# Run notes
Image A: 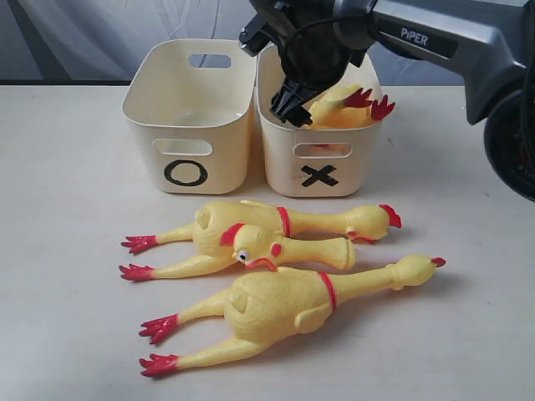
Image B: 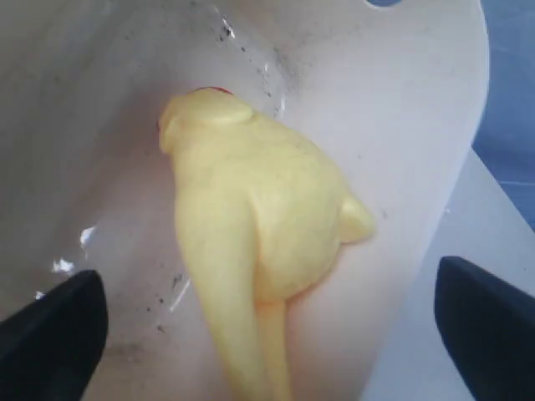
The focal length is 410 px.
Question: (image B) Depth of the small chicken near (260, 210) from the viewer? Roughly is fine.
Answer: 18 cm.

